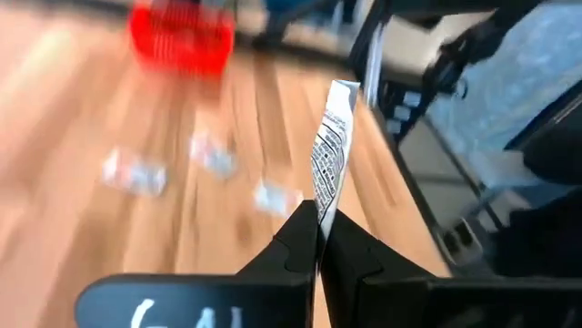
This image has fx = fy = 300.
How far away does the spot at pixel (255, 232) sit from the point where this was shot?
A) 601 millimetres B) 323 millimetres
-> B
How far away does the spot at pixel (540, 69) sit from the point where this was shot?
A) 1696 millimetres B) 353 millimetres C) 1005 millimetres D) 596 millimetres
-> A
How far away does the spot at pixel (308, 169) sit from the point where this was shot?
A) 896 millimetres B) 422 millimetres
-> B
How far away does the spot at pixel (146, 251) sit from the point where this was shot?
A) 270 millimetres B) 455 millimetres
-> A
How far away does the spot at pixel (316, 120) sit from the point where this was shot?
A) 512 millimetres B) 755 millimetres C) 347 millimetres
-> A
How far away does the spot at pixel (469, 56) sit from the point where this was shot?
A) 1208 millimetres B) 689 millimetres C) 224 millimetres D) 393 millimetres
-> B
